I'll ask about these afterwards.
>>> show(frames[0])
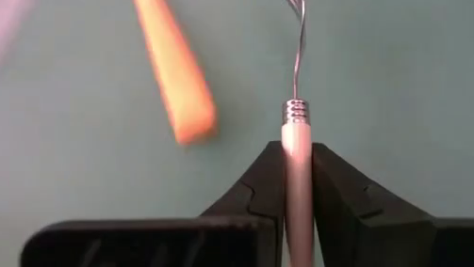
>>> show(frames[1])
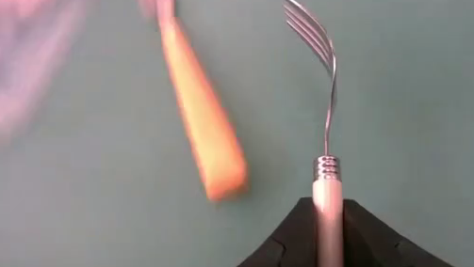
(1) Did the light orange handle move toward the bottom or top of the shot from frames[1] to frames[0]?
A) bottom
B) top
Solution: B
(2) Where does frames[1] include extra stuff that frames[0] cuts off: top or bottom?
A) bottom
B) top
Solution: B
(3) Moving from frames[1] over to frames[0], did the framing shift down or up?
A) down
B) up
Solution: A
